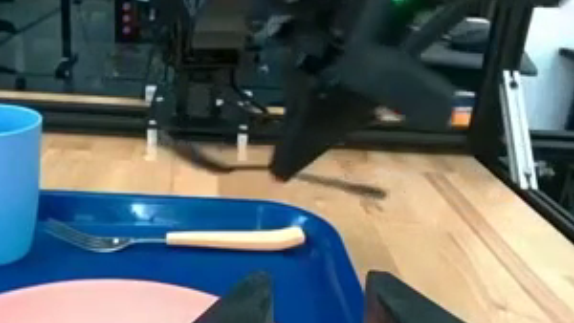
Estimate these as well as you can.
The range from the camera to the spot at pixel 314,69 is 38.2 cm.
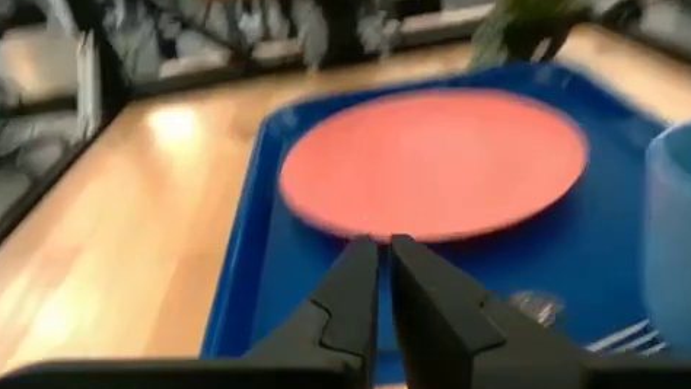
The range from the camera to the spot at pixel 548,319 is 25.5 cm.
